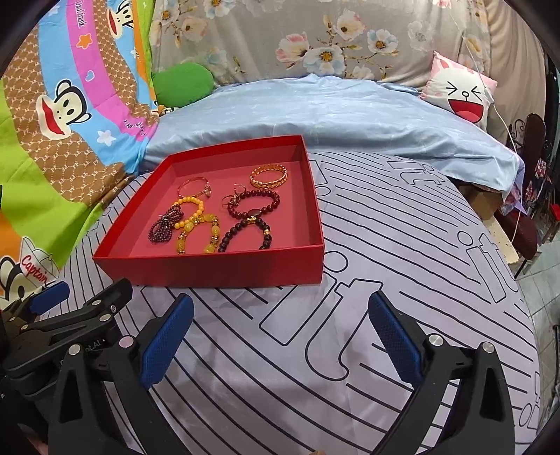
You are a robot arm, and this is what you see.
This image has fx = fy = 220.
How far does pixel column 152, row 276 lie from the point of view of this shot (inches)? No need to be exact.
About 7 in
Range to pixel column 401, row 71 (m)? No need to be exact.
About 0.78 m
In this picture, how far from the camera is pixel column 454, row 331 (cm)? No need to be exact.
About 13 cm
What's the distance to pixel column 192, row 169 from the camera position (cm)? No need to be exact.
About 35 cm
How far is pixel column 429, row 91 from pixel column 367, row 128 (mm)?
About 756 mm
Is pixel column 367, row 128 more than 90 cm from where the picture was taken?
No
